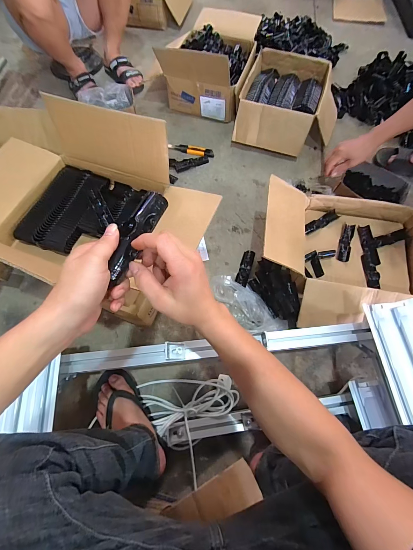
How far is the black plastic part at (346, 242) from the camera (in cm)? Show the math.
Edge pixels: (349, 224), (341, 262)
Physical span ≈ 11.2 cm
Span in pixels = √((349 − 341)² + (262 − 224)²) = 39 px
Focal length ≈ 260 px
Depth = focal length × physical span ÷ span in pixels = 260 × 11.2 ÷ 39 = 74.7 cm
